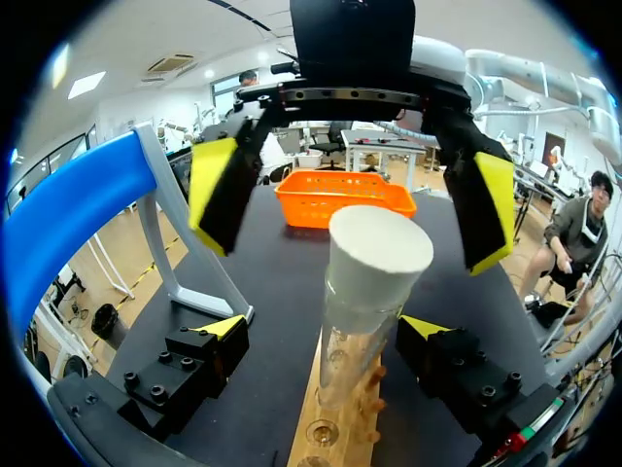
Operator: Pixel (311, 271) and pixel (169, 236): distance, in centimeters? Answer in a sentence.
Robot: Measured point to point, pixel (311, 271) and pixel (169, 236) are 228.2cm apart.
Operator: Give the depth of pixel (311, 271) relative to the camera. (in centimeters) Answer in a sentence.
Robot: Along the camera's viewing axis, pixel (311, 271) is 34.5cm out.
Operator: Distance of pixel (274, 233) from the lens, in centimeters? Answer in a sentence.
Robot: Measured from the camera, pixel (274, 233) is 43.8cm away.
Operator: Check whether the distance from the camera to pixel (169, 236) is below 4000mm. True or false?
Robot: true
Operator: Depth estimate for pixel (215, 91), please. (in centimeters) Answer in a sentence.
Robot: The camera sees pixel (215, 91) at a depth of 424.0cm.
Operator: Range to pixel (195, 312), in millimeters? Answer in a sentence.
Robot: The camera sees pixel (195, 312) at a depth of 269mm.
